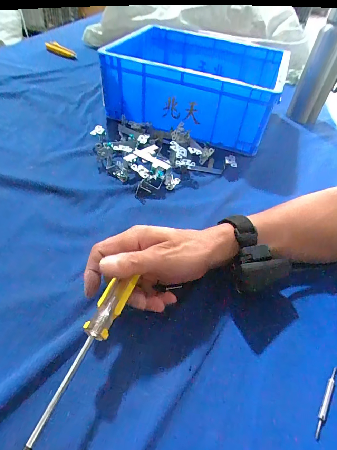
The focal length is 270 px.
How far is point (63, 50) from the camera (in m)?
0.828
